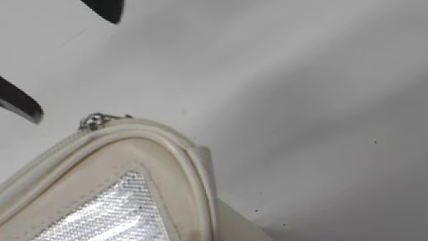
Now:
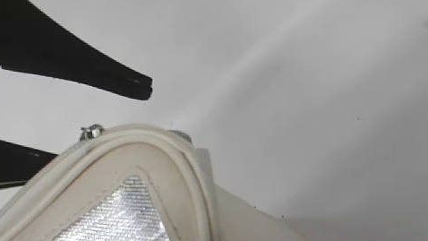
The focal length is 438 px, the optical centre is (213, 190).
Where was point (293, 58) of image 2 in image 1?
[312, 64]
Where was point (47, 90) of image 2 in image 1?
[51, 47]
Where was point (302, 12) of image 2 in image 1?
[329, 20]
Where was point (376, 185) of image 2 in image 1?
[375, 202]
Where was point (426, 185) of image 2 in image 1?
[423, 211]
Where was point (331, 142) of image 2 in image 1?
[337, 153]
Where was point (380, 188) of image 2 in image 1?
[378, 207]
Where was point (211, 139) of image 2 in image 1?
[217, 128]
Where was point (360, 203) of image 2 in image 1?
[356, 218]
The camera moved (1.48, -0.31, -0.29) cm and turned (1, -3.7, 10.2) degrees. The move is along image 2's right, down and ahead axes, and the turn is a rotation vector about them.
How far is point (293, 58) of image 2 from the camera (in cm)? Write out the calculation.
Same point in image 1: (312, 64)
Lens distortion: small
Corrected for the turn = (312, 64) rotated by (-1, 3.7, -10.2) degrees = (318, 52)
Shift in x = 318 - 293 = 25 px
Pixels from centre = 318 - 213 = 105 px
Depth = (focal length * move right - pixels from centre * move ahead) / shift = (438 * 1.48 - 105 * (-0.29)) / 25 = (648.24 - (-30.45)) / 25 = 678.69 / 25 = 27.1 cm
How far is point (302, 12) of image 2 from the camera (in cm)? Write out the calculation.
Same point in image 1: (329, 20)
Lens distortion: small
Corrected for the turn = (329, 20) rotated by (-1, 3.7, -10.2) degrees = (327, 5)
Shift in x = 327 - 302 = 25 px
Pixels from centre = 327 - 213 = 114 px
Depth = (focal length * move right - pixels from centre * move ahead) / shift = (438 * 1.48 - 114 * (-0.29)) / 25 = (648.24 - (-33.06)) / 25 = 681.3 / 25 = 27.3 cm
